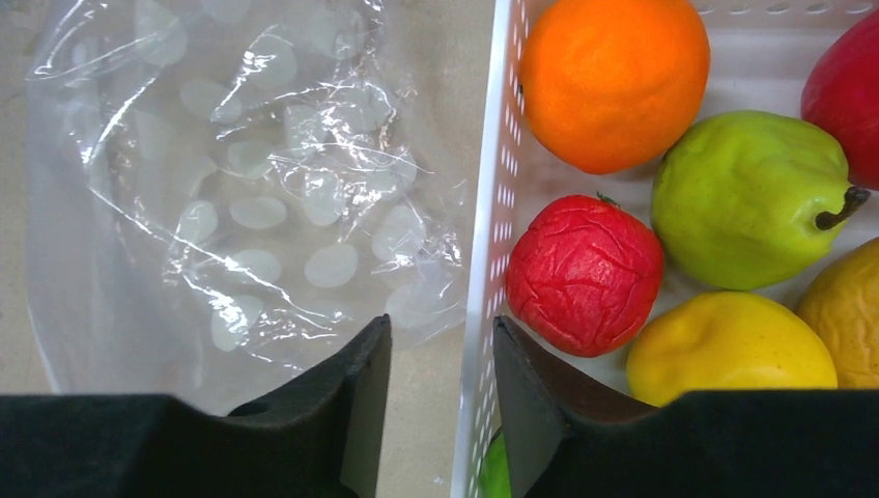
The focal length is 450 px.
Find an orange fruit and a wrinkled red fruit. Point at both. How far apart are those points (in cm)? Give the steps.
Orange fruit: pixel (615, 54), depth ~ 15.7 cm
Wrinkled red fruit: pixel (584, 272), depth ~ 17.3 cm
Difference in the image plane ~ 7.7 cm
Depth difference = 17.3 - 15.7 = 1.6 cm
Distance = sqrt(difference in the image plane**2 + depth difference**2) = sqrt(7.7**2 + 1.6**2) = 7.9 cm
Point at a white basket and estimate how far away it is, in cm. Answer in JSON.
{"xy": [773, 35], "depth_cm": 20.7}
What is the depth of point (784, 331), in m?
0.167
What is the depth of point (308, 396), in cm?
8.5
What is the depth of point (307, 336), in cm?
27.3
